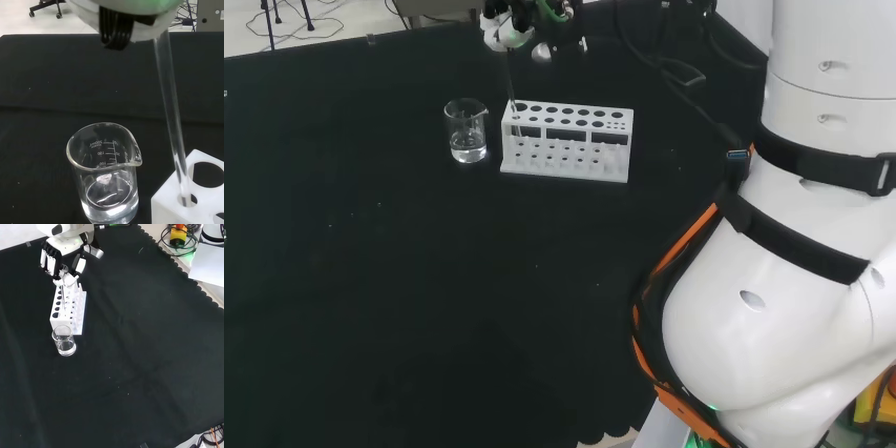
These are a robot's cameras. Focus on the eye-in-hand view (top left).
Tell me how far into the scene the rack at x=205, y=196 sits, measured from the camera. I'd say 23.1 cm.
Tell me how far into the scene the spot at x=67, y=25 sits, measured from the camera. I'd say 283.0 cm.
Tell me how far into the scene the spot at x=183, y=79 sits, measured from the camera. I'd say 53.5 cm.
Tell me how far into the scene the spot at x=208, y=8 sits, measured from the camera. I'd say 192.6 cm.
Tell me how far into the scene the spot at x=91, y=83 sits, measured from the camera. I'd say 55.7 cm.
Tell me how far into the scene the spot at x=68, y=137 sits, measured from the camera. I'd say 43.5 cm.
